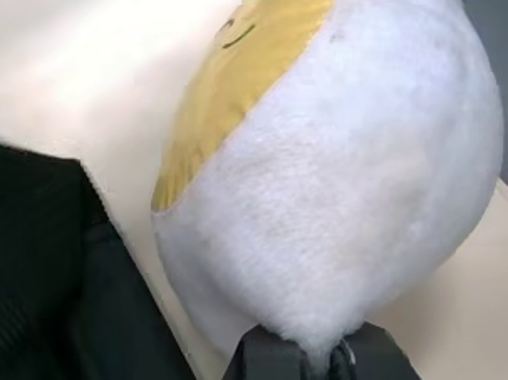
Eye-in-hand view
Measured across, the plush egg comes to six centimetres.
